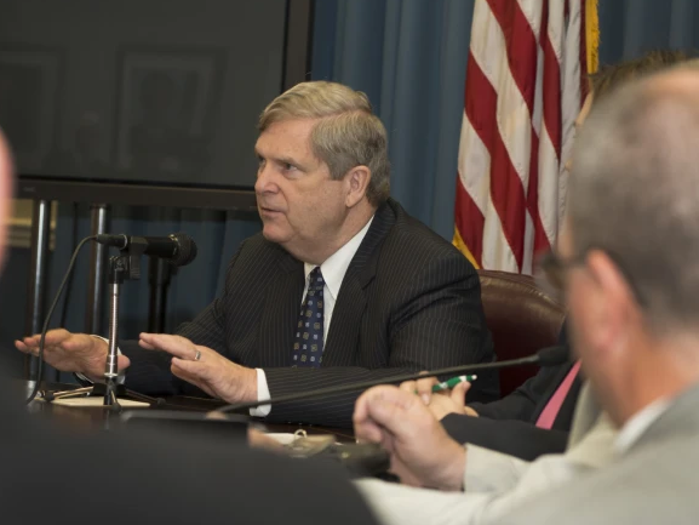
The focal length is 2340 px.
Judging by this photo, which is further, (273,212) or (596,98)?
(273,212)

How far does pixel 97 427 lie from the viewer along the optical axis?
406 centimetres

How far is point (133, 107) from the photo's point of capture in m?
8.81

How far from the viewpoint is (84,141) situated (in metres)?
8.86

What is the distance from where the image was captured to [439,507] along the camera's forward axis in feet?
8.81

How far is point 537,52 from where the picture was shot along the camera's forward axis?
8035 mm

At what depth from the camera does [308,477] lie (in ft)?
4.13

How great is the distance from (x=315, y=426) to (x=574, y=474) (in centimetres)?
219

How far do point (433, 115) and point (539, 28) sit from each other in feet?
4.00

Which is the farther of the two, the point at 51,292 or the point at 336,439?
the point at 51,292

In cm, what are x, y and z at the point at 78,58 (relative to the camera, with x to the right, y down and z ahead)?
(-103, -77, 888)

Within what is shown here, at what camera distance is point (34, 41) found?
8.94 m

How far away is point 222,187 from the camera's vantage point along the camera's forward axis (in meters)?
8.66

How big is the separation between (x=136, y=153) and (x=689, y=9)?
6.95ft

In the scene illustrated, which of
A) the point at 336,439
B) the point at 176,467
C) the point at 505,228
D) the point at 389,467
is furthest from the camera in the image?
the point at 505,228

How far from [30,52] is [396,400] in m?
5.84

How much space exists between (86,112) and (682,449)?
286 inches

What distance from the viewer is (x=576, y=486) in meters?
1.77

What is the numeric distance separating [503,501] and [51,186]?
6285 millimetres

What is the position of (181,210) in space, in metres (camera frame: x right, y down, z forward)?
(-0.72, -0.22, 9.94)

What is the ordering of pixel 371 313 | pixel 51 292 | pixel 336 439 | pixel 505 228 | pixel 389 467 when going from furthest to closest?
1. pixel 51 292
2. pixel 505 228
3. pixel 371 313
4. pixel 336 439
5. pixel 389 467

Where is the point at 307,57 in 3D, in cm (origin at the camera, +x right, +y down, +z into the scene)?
(-15, -74, 842)

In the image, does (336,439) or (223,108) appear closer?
(336,439)
